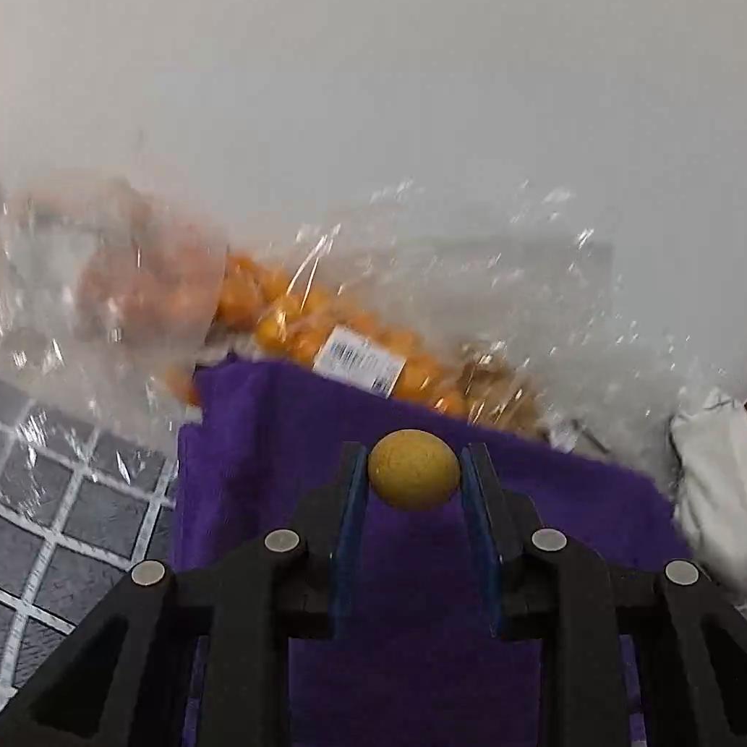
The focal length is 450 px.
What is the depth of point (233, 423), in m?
0.204
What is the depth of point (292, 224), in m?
0.355
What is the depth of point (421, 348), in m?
0.351
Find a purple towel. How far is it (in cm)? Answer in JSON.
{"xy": [413, 690], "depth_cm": 15.7}
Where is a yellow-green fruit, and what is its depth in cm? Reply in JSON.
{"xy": [413, 472], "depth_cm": 11.0}
